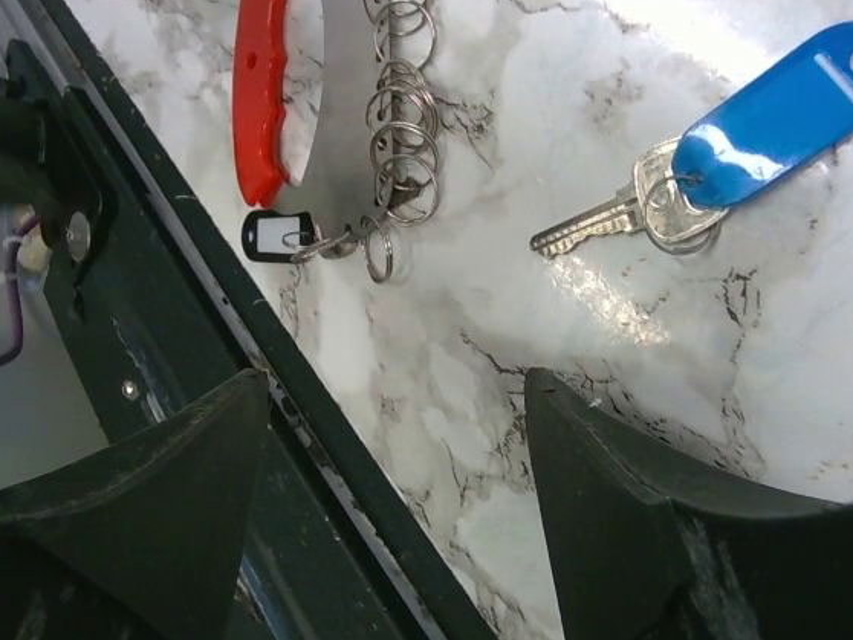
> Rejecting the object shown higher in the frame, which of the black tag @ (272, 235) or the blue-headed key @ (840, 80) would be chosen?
the black tag
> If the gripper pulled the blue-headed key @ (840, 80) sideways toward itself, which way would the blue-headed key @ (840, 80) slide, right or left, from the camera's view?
left
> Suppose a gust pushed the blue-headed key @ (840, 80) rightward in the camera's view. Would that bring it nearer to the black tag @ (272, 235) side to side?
no
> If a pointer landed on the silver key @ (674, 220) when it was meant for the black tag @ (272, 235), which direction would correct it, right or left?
left
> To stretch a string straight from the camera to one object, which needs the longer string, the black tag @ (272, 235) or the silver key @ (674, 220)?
the black tag
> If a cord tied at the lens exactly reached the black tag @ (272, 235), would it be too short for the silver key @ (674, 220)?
no
